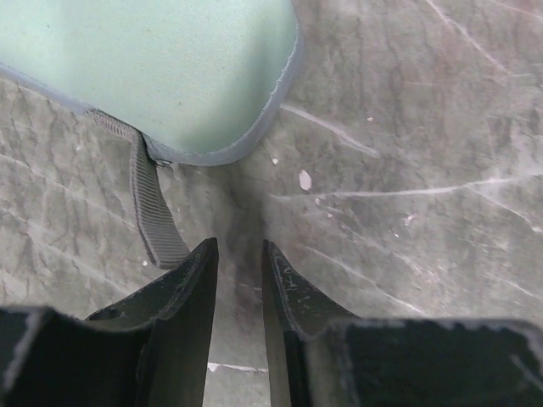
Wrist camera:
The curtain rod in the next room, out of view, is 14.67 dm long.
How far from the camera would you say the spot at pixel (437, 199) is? 156 mm
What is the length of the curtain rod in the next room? 14.67 dm
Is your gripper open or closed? Your gripper is open, with a gap between its two fingers.
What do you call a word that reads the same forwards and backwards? A palindrome
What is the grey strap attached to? The edge of the pale green item
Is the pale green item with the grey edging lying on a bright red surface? No, the surface under it is grey and marble-patterned.
